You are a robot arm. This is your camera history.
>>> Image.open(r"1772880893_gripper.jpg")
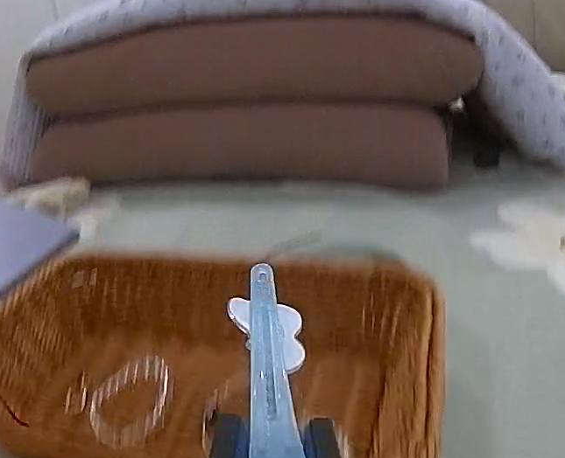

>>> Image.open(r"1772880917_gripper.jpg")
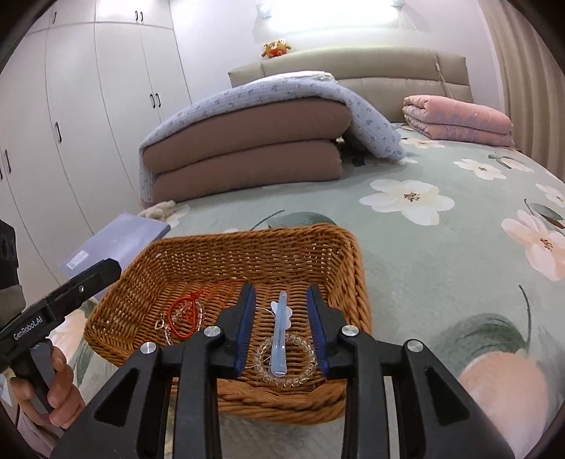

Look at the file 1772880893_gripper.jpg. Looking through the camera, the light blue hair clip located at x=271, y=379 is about 130 mm away.
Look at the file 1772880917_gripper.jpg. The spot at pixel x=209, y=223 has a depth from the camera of 453 mm.
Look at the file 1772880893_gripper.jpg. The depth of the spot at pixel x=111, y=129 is 729 mm.
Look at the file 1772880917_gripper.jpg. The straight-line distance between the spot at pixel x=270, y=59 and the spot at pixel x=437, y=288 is 1722 mm.
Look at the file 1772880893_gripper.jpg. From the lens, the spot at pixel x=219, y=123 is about 683 mm away.
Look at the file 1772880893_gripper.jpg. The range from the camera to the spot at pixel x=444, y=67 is 604 mm.
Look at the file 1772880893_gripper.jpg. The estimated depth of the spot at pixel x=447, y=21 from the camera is 590 mm.
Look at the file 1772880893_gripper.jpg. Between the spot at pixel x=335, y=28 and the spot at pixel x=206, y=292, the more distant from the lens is the spot at pixel x=335, y=28.
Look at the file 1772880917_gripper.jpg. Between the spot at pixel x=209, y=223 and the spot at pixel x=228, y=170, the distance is 177 mm.
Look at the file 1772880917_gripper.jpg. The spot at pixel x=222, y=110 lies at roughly 486 mm from the camera.
